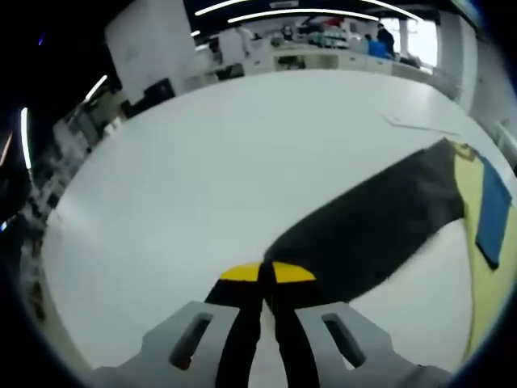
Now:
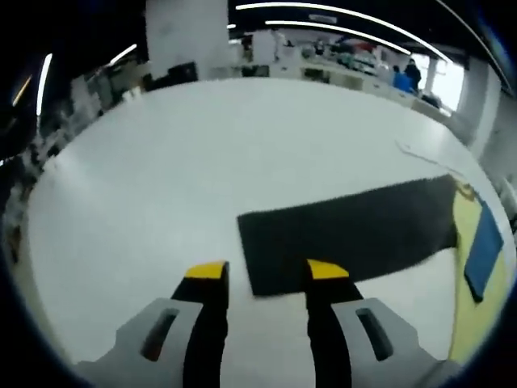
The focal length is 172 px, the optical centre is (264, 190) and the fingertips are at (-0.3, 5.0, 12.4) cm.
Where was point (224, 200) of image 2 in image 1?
[229, 212]
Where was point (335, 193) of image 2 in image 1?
[339, 188]
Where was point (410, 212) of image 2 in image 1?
[414, 190]
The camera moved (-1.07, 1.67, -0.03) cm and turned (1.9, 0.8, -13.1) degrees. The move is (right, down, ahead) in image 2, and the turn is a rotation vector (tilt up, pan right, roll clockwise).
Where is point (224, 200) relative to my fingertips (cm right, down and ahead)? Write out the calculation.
Match in image 1: (229, 212)
Lens distortion: small
With the camera's turn undone = (229, 212) rotated by (-1.9, -0.8, 13.1) degrees = (222, 209)
Shift in y = 209 - 200 = 9 px, too small to triangulate
Depth: about 19.7 cm
Right of the camera: about -4.7 cm
Down from the camera: about 1.3 cm
Offset = (right, down, depth) - fingertips = (-4.7, 1.3, 19.7) - (-0.3, 5.0, 12.4) = (-4.4, -3.7, 7.3) cm
Between the fingers? no
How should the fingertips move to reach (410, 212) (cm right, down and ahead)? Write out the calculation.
Match in image 1: (414, 190)
Lens distortion: too large to triangulate
Depth: about 16.4 cm
Right of the camera: about 19.2 cm
Down from the camera: about 3.0 cm
Offset = (right, down, depth) - fingertips = (19.2, 3.0, 16.4) - (-0.3, 5.0, 12.4) = (19.5, -2.0, 4.0) cm
Between the fingers? no
